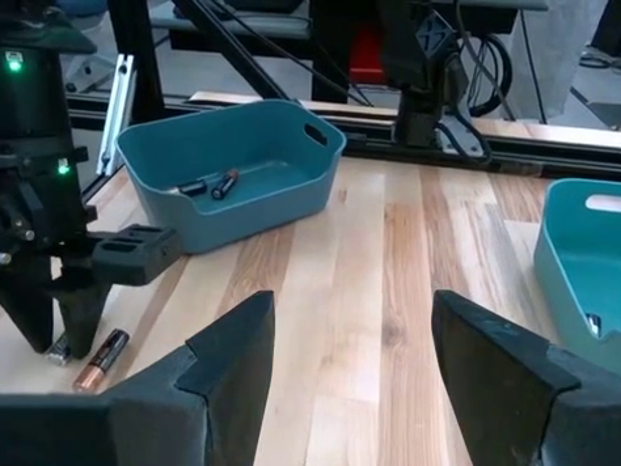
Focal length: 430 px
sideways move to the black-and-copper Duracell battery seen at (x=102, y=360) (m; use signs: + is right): -0.158
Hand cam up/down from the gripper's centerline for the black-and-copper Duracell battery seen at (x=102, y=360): down
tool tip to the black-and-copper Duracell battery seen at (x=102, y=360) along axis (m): 0.152
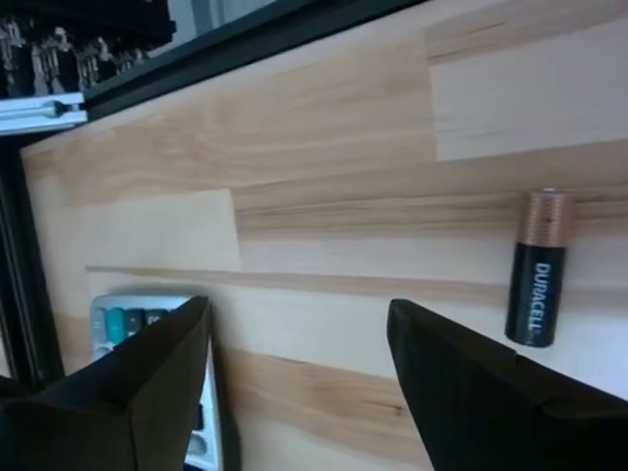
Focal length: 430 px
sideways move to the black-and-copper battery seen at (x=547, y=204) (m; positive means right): 0.073
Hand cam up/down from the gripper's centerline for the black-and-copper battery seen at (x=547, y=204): up
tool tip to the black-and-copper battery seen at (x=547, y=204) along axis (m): 0.021
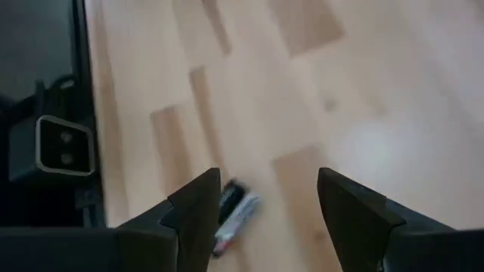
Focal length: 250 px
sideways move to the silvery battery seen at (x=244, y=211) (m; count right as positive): -0.011
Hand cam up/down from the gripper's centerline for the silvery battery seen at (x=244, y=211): down
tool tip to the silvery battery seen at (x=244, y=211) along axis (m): 0.049
